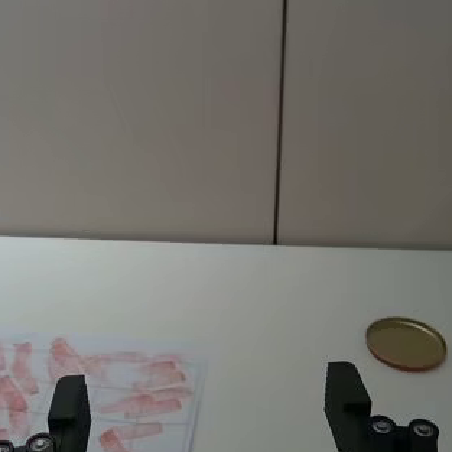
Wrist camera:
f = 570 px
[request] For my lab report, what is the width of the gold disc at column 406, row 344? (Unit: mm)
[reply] 65 millimeters
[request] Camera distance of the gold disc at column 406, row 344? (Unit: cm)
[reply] 48.2 centimeters
